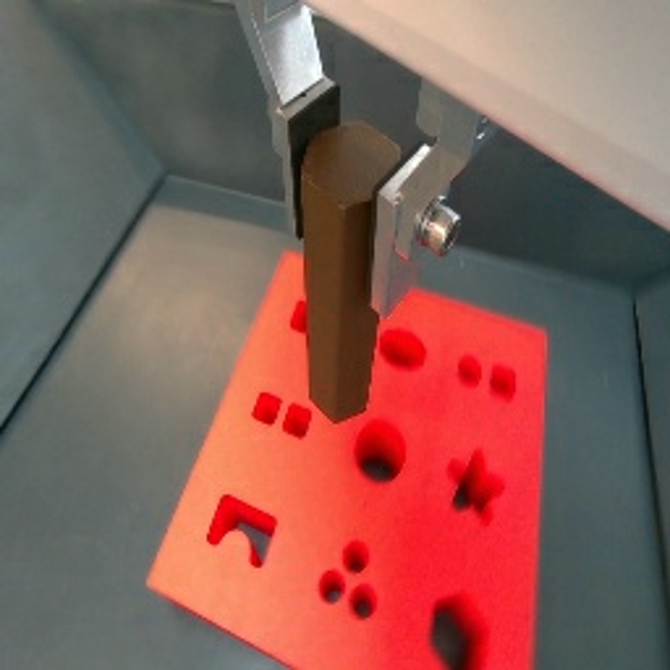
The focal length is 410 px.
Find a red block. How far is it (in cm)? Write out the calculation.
Position in the image: (406, 532)
Edge pixels: (209, 436), (539, 531)
Apparent size = √((539 − 209)² + (531 − 436)²) = 343 px
True size ≈ 22.9 cm
Depth = focal length × true size ÷ apparent size = 410 × 22.9 ÷ 343 = 27.4 cm
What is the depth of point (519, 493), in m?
0.273
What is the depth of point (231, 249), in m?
0.451
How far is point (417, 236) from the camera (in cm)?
11.1
